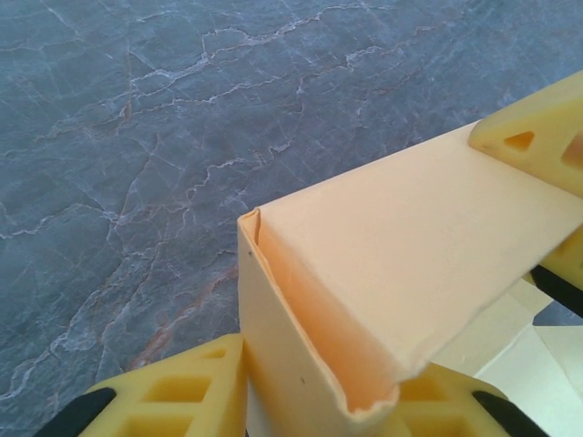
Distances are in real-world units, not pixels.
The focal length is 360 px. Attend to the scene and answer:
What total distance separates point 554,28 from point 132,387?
481 mm

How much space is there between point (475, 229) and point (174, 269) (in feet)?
0.375

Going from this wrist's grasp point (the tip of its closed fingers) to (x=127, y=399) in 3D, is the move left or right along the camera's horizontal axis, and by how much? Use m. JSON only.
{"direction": "left", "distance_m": 0.029}

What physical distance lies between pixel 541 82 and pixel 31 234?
38.7cm

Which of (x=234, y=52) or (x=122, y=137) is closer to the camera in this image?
(x=122, y=137)

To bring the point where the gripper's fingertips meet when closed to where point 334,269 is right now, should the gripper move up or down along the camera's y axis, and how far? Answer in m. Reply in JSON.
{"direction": "up", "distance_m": 0.027}

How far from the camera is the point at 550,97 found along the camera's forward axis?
0.079m

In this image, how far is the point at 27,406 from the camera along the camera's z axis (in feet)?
0.372

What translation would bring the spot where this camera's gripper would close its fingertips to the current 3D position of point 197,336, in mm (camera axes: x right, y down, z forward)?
(-36, 11, 45)

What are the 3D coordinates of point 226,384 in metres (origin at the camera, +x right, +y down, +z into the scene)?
(-0.011, 0.031, 0.067)

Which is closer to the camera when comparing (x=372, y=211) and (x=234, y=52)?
(x=372, y=211)

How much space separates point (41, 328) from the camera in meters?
0.122

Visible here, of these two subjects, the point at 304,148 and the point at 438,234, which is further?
the point at 304,148

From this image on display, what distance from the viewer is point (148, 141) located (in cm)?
16.3

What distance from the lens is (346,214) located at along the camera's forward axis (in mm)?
67

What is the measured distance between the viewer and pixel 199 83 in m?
0.185

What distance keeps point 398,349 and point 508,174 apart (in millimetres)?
56

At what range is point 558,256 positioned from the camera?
0.268ft

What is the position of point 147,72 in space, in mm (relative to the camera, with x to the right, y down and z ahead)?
(-69, -73, 177)

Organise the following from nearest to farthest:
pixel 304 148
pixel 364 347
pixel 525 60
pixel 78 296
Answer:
1. pixel 364 347
2. pixel 78 296
3. pixel 304 148
4. pixel 525 60

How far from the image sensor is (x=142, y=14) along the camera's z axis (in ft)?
0.623

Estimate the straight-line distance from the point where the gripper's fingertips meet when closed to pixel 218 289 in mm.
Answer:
62

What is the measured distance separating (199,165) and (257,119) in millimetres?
43

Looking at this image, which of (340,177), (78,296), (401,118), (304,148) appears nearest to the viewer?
(340,177)

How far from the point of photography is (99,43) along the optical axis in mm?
174

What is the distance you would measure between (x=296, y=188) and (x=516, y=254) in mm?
125

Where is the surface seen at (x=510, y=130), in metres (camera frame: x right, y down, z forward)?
(0.052, -0.021, 0.082)
